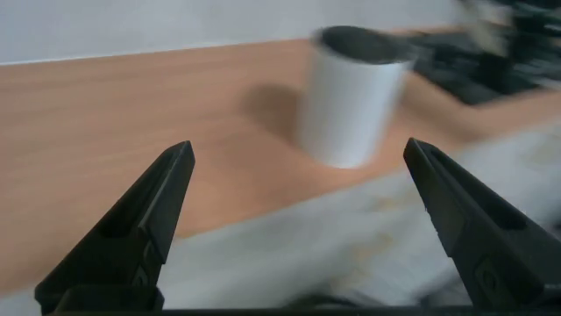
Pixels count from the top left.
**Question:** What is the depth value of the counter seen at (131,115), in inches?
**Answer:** 22 inches.

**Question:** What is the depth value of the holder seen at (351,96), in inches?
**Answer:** 16 inches.

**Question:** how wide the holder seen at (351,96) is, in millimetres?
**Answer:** Around 135 millimetres across.

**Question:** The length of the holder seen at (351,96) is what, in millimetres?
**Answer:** I'd say 227 millimetres.

